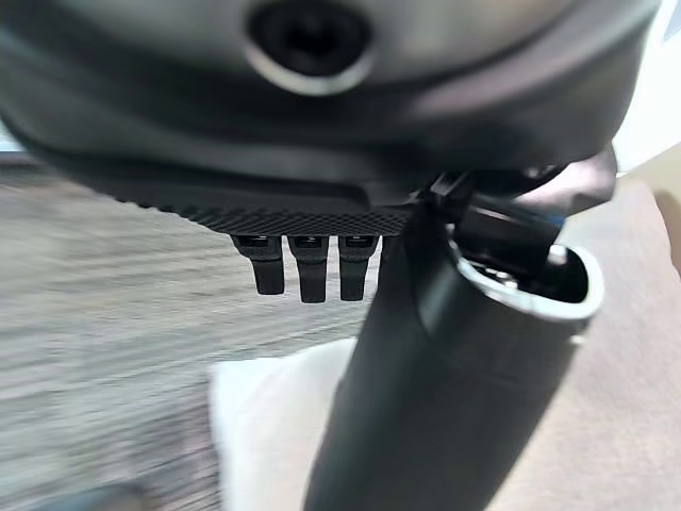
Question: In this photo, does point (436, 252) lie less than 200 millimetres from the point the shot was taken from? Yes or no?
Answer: yes

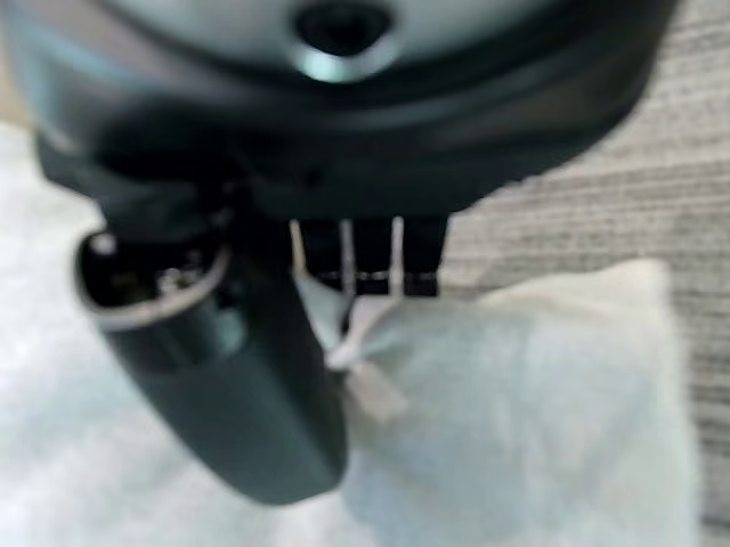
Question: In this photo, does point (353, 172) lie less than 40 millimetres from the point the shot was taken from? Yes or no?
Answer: no

